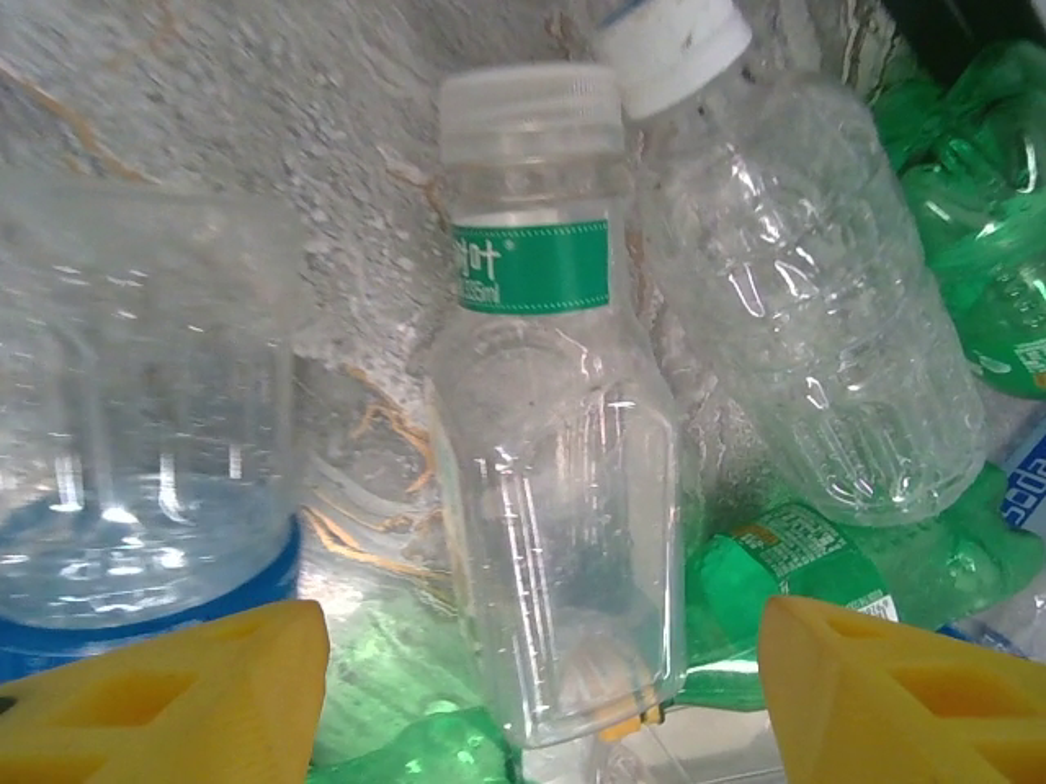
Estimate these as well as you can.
After the white cap @ column 546, row 110 and the green bottle @ column 938, row 570 trade places, the white cap @ column 546, row 110 ends up on which side of where it started in the image, right or left?
[A] left
[B] right
Answer: [B]
If someone said the green bottle @ column 938, row 570 is to the right of the white cap @ column 546, row 110 in this photo, would they be wrong?
[A] yes
[B] no
Answer: [B]
For a loop over y counting down from height-1 in top-left-origin pixel coordinates, which is reached first, the green bottle @ column 938, row 570 or the white cap @ column 546, row 110?
[A] the green bottle
[B] the white cap
Answer: [A]
If pixel rows were numbered from the bottom of the photo upward, which of the green bottle @ column 938, row 570 or the white cap @ column 546, row 110 would sit on a higher-numbered row?
[A] the white cap
[B] the green bottle
Answer: [A]
Which of the white cap @ column 546, row 110 or the green bottle @ column 938, row 570 could the wrist camera touch with a longer straight move?
[A] the white cap
[B] the green bottle
Answer: [B]
